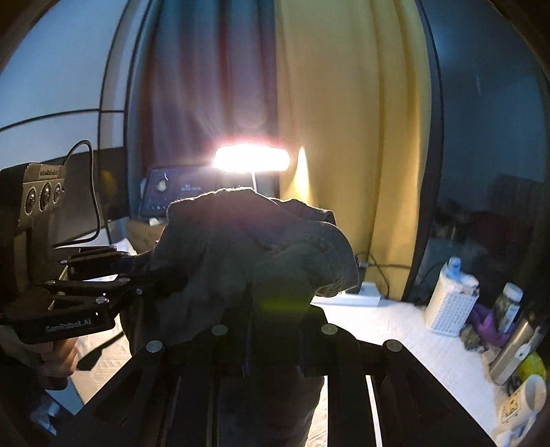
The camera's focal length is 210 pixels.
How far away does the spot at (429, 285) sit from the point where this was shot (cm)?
40.6 centimetres
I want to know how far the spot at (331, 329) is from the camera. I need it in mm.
79 millimetres
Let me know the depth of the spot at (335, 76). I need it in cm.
32.8 centimetres
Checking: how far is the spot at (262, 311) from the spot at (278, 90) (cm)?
46.2 centimetres
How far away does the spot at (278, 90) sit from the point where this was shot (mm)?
390 millimetres
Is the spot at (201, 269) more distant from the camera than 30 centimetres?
no
